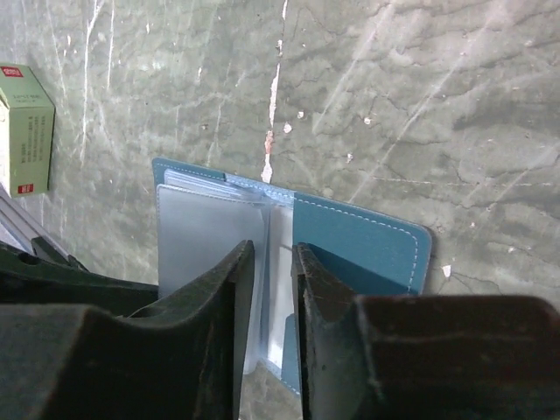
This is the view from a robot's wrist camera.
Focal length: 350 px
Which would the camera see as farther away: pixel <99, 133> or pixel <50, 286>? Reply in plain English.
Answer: Pixel <99, 133>.
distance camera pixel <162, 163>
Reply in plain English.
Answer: Close to 207 mm.
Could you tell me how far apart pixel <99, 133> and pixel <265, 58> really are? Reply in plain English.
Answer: Roughly 168 mm.
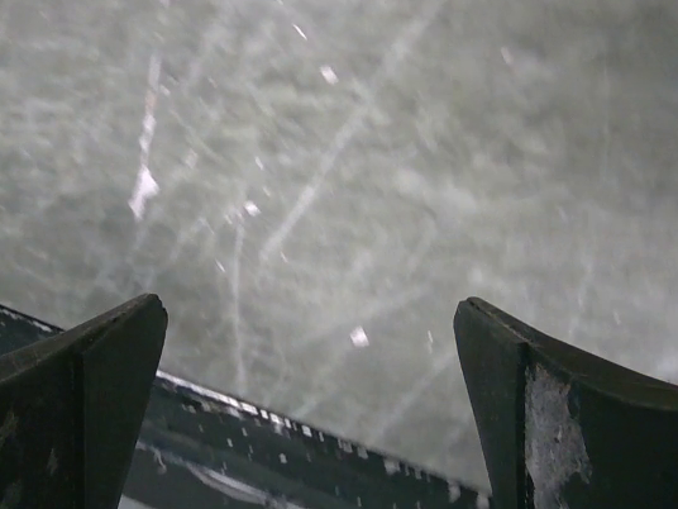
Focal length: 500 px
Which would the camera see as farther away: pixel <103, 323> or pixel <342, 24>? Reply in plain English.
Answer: Pixel <342, 24>.
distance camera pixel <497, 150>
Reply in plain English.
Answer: Close to 271 mm.
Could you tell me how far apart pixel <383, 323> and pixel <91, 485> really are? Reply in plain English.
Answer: Roughly 219 mm.
